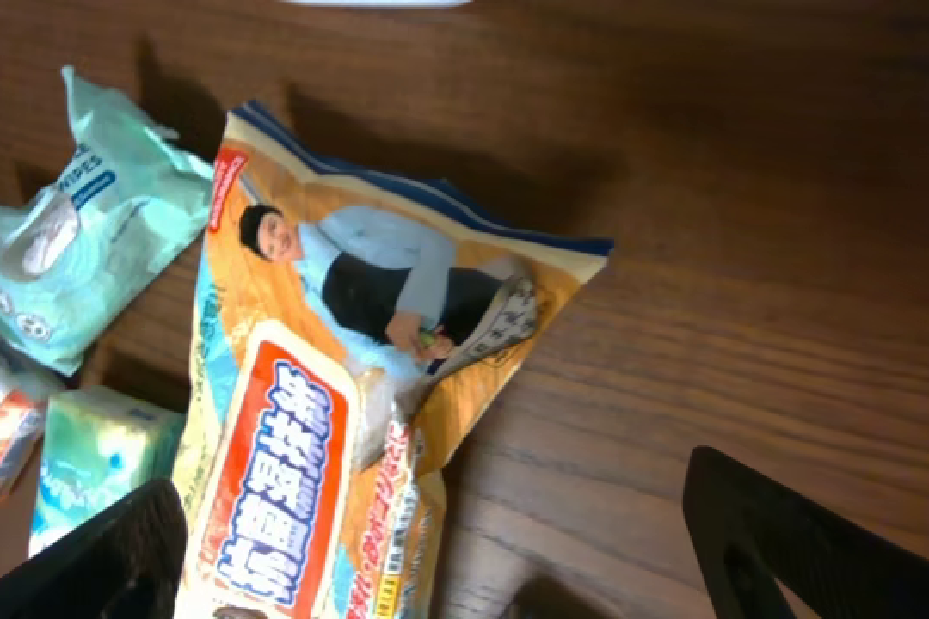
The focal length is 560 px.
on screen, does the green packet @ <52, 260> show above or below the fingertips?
above
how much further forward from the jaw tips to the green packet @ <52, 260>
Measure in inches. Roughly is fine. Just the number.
5
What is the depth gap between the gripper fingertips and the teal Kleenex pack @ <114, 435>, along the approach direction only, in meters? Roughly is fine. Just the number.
0.10
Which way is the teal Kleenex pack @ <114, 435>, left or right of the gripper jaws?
left
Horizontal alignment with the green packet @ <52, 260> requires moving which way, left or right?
left
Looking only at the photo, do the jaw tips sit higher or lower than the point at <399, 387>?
lower
